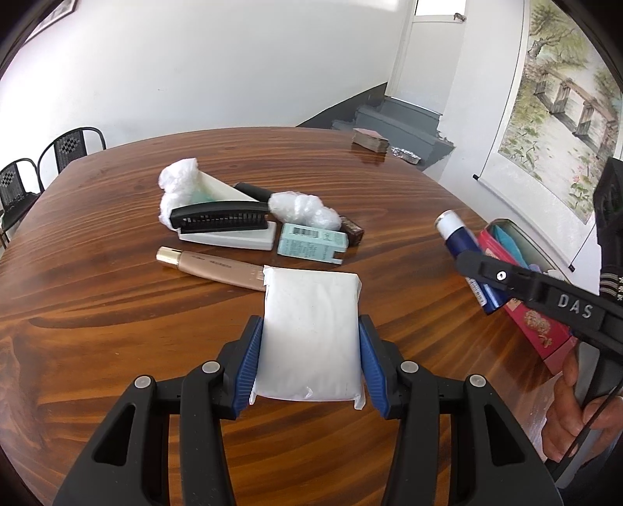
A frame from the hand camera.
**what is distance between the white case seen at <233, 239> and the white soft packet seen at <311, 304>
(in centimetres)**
14.5

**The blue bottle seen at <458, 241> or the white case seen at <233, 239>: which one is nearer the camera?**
blue bottle

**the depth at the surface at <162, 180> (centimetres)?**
22.7

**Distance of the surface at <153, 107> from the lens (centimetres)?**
119.3

